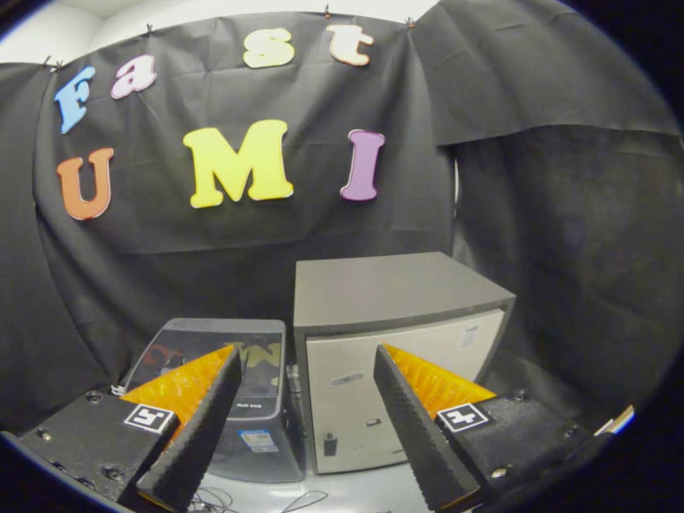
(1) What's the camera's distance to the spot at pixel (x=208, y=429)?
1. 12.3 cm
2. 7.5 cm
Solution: 2
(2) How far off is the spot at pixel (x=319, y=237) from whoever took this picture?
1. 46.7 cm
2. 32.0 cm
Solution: 1
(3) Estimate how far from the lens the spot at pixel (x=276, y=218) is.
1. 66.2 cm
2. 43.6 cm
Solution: 2
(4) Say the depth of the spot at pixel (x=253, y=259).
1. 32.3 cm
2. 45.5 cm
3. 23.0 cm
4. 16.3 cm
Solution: 2
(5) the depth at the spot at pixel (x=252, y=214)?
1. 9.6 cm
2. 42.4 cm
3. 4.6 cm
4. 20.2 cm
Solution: 2
